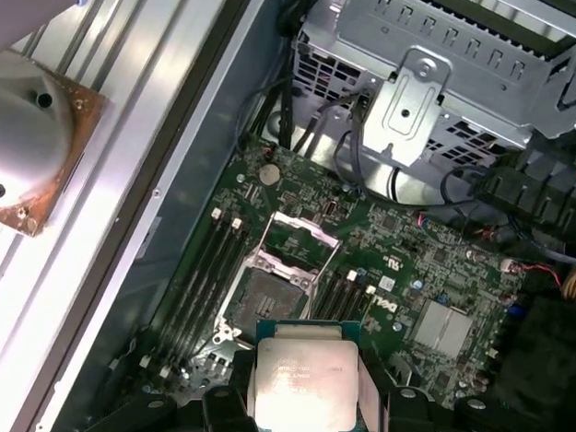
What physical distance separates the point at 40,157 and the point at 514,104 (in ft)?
1.310

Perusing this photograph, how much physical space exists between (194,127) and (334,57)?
137 millimetres

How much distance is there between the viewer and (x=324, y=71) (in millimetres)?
307

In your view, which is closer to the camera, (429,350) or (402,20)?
(402,20)

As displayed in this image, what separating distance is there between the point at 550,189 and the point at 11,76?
1.474 feet

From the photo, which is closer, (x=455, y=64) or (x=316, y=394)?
(x=316, y=394)

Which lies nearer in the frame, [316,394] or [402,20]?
[316,394]

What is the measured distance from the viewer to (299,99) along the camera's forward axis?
37.2cm

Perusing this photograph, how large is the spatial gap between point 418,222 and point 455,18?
16.6cm

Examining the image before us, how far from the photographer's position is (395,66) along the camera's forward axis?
0.903 ft

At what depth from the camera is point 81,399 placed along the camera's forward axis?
0.249 meters

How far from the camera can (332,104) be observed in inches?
13.93

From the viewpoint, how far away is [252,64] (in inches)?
10.97

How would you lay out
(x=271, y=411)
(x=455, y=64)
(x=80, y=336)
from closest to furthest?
(x=271, y=411), (x=80, y=336), (x=455, y=64)

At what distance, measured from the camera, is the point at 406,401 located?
0.342 ft

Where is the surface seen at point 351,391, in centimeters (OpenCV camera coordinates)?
(2.7, 7.4, 15.1)

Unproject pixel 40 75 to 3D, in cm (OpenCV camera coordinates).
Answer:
(-23.1, -13.2, 33.8)

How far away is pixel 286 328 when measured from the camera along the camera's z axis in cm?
15.5

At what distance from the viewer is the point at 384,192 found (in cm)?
36.6

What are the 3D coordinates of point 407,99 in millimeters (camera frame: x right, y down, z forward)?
(89, -87, 273)

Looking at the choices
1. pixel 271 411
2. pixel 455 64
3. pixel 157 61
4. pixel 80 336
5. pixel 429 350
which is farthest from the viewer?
pixel 157 61

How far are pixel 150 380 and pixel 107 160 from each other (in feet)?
0.717

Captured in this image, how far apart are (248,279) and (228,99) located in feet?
0.536
